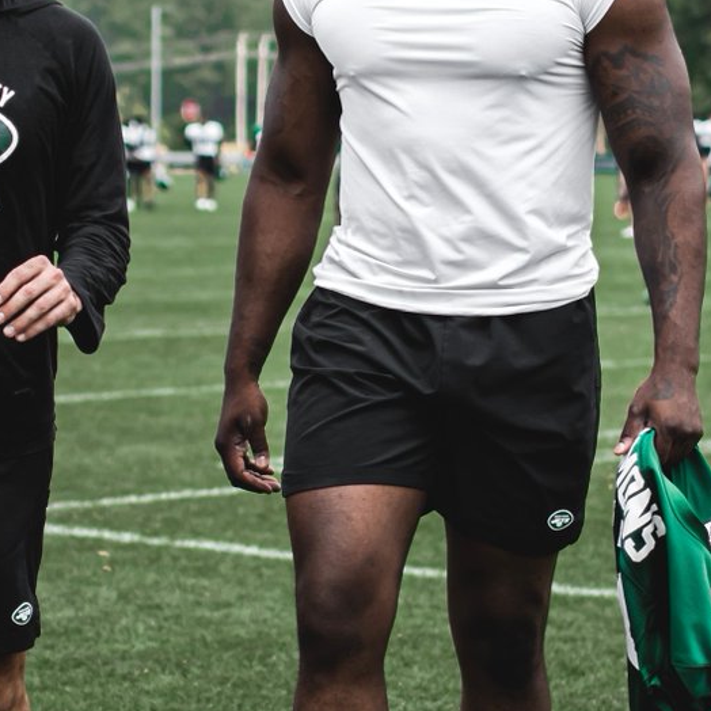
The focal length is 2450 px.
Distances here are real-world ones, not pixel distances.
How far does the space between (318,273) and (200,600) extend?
12.4 feet

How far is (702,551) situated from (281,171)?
107 cm

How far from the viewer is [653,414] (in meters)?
4.29

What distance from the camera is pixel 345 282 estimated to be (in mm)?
4443

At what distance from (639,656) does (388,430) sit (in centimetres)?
58

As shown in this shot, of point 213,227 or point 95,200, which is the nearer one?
point 95,200

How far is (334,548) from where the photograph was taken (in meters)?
4.28

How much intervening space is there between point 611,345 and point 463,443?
13.8 metres

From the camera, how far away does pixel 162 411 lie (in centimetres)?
1379

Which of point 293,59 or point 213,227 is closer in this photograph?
point 293,59

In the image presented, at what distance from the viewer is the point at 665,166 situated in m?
4.45

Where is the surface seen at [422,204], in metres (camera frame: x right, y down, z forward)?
(0.12, -0.27, 4.37)

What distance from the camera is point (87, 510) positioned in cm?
1007

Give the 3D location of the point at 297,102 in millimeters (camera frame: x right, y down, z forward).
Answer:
(-107, -472, 4566)

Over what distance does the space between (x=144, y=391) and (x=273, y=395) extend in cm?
80

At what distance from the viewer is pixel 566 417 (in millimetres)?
4407

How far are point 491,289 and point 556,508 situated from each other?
41 cm

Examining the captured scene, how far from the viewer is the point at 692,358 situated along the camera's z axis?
170 inches

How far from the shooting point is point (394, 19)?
4.36 m

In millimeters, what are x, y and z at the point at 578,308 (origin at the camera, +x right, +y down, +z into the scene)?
(402, -85, 4461)
